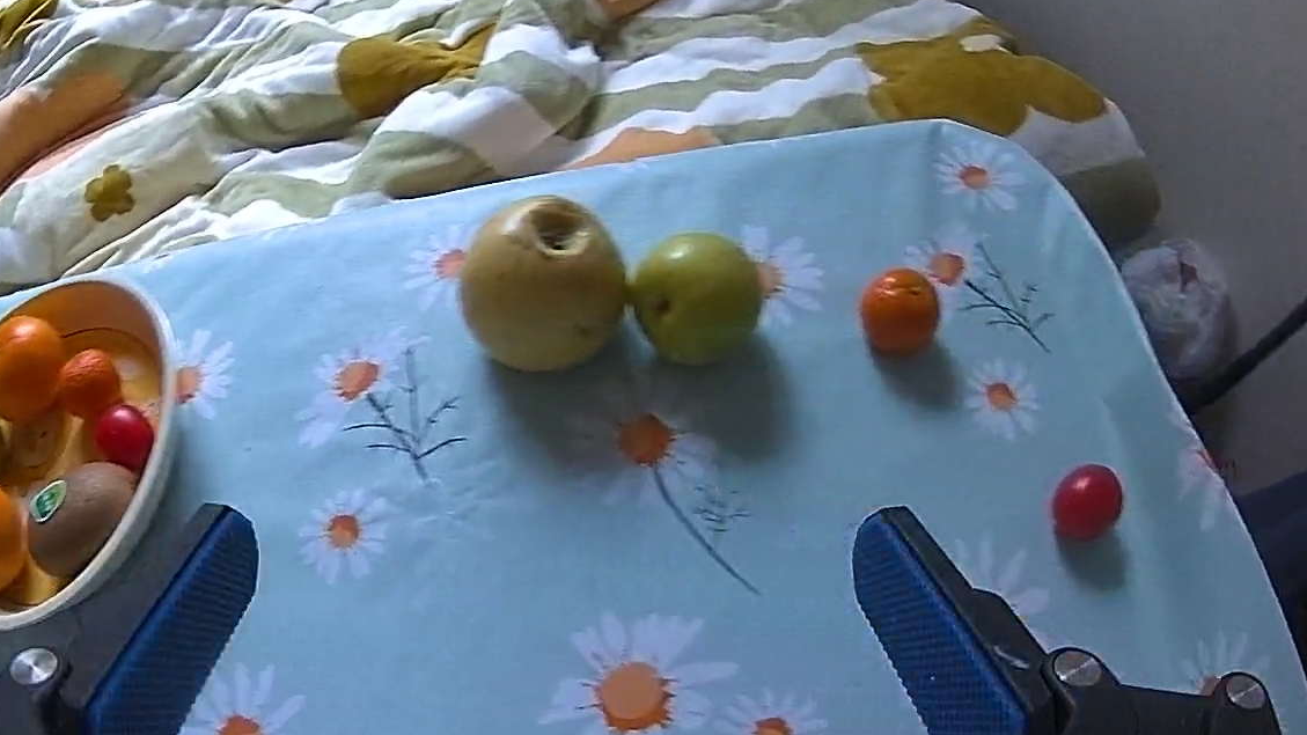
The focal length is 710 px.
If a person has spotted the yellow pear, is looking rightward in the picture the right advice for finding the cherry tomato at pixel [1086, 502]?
Yes
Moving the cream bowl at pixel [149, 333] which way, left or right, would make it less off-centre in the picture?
Right
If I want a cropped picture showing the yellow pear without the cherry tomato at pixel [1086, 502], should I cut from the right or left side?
Right
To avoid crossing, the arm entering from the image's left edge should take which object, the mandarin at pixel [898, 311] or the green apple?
The green apple
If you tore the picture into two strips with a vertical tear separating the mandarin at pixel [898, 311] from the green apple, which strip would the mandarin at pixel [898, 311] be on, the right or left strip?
Right
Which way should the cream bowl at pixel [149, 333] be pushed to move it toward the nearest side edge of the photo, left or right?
Left
